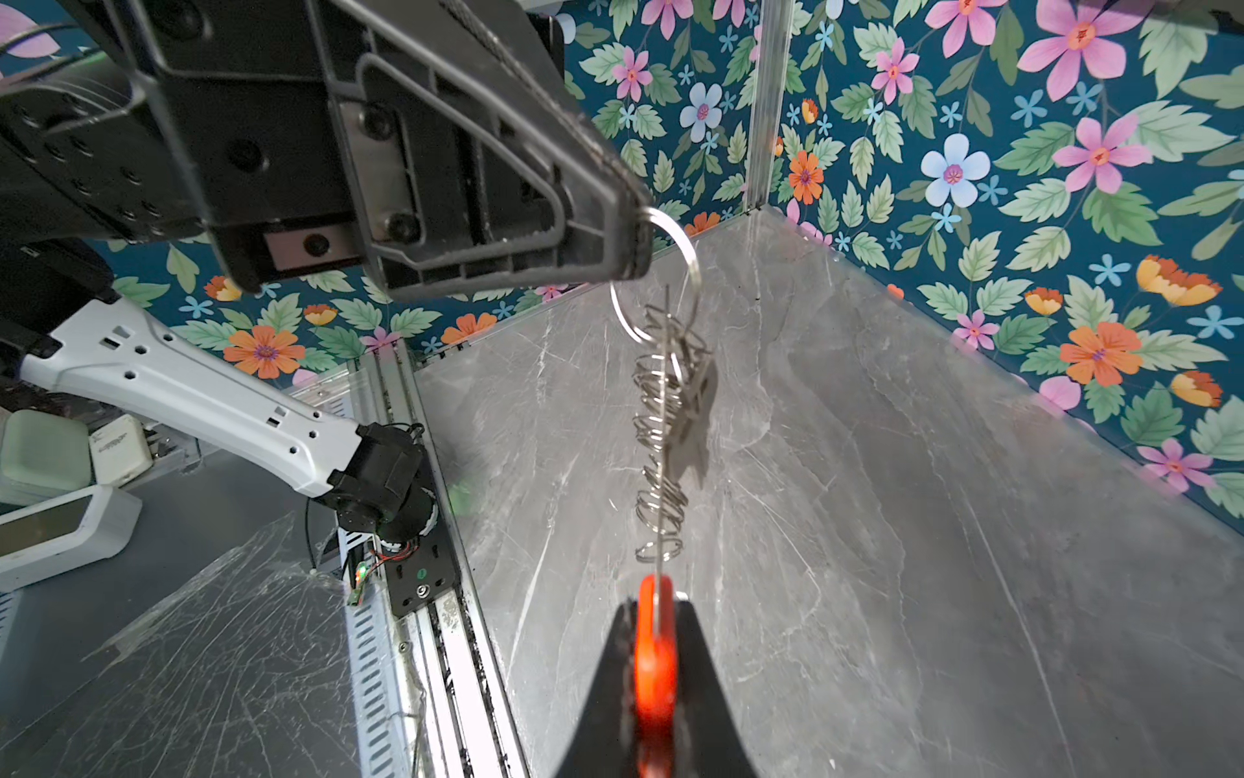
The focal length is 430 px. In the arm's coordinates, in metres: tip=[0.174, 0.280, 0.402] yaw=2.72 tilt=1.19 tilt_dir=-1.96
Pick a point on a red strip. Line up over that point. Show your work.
Red strip: at (652, 656)
Spot straight below the gripper: (685, 748)
Error right in the picture: about 0.002 m
Error up in the picture: about -0.009 m (measured in the arm's xy plane; from this camera angle, the point appears above the landing spot)
Picture right, in the arm's axes = (cos(yaw), sin(yaw)) = (cos(2.72), sin(2.72)) = (-0.912, 0.409)
Picture up, in the arm's axes = (-sin(yaw), cos(yaw)) = (-0.409, -0.912)
Move = error right * picture right + error up * picture up = 0.002 * (-0.912, 0.409) + (-0.009) * (-0.409, -0.912) = (0.002, 0.009) m
Target = tip + move = (0.174, 0.280) + (0.002, 0.009) = (0.176, 0.289) m
Length of the move = sqrt(0.002^2 + 0.009^2) = 0.009 m
Lined up before moving (within 0.02 m)? 0.009 < 0.02, so yes
